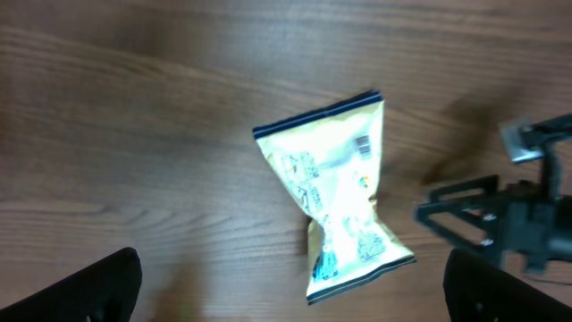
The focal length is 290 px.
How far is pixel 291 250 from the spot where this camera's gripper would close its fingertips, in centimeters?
29.8

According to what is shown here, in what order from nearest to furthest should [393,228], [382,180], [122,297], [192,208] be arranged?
1. [122,297]
2. [192,208]
3. [382,180]
4. [393,228]

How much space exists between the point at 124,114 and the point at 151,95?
0.032 meters

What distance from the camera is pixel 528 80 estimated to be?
34.4 centimetres

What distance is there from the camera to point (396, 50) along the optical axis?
11.89 inches

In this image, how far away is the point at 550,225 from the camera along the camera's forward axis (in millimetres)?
244

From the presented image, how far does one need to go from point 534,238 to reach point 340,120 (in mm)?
200

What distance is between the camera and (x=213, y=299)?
38.9 cm

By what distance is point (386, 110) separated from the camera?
32.6cm

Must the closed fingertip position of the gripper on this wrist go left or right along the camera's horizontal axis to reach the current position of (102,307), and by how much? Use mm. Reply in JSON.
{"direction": "left", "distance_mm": 50}

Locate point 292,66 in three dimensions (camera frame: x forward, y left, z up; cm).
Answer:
(29.0, -0.5, 9.5)

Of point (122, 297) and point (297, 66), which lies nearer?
point (122, 297)

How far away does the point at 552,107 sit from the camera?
365 mm

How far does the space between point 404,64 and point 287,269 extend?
291 millimetres

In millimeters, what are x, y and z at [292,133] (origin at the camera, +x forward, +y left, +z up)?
(313, -6, 30)

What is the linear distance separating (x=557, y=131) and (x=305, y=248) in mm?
285

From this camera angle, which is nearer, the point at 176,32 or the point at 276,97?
the point at 176,32

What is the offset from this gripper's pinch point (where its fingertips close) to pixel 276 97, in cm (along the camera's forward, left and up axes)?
(20.4, 1.0, 9.9)

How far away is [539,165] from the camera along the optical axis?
399mm

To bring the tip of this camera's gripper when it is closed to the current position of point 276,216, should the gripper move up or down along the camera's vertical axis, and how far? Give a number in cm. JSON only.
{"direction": "down", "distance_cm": 3.4}

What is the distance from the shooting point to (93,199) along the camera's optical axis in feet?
1.005

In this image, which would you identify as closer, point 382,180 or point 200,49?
point 200,49

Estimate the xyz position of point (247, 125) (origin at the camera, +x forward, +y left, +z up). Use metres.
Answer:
(0.305, 0.042, 0.038)

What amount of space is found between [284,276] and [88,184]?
26.2 centimetres

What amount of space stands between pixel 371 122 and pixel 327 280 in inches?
7.64

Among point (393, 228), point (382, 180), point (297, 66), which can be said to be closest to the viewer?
point (297, 66)

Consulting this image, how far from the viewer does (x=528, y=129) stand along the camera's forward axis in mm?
255
